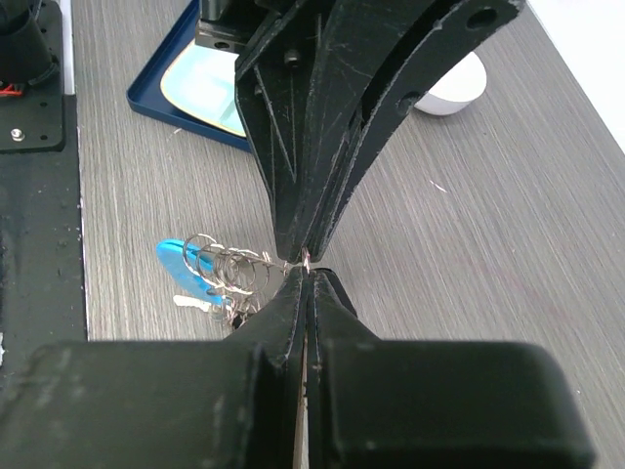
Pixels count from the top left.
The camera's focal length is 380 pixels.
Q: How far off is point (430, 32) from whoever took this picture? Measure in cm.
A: 10.4 centimetres
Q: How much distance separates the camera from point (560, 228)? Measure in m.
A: 0.461 metres
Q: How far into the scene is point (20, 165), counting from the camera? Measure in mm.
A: 347 millimetres
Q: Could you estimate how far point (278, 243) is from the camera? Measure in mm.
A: 167 millimetres
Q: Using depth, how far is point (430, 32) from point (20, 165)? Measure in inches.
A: 15.2 inches
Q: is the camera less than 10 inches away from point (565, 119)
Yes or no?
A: No
